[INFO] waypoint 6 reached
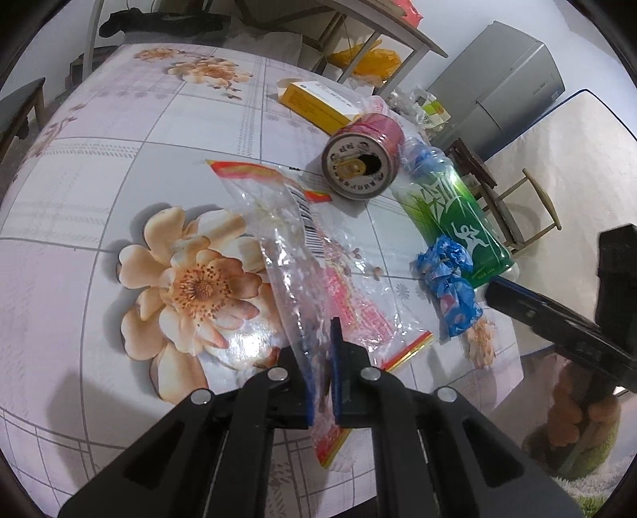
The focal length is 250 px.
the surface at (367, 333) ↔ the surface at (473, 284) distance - 14.5 centimetres
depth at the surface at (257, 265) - 14.1 centimetres
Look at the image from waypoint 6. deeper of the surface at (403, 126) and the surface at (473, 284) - The surface at (403, 126)
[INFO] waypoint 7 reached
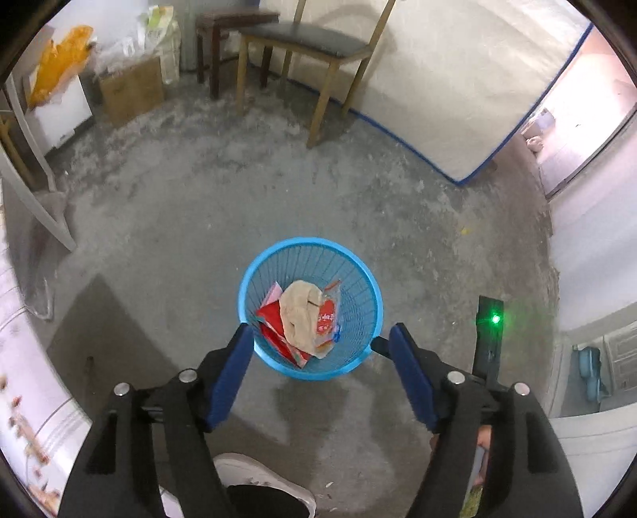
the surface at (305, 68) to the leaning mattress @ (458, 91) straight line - 75.7 centimetres
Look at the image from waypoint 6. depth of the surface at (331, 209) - 19.6 centimetres
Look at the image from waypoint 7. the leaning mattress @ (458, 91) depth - 69.4 centimetres
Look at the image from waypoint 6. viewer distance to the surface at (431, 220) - 24.7 centimetres
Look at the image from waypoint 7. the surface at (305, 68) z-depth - 94.9 centimetres
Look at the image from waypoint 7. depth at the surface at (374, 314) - 43.9 centimetres
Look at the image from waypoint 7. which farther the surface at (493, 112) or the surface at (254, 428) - The surface at (493, 112)
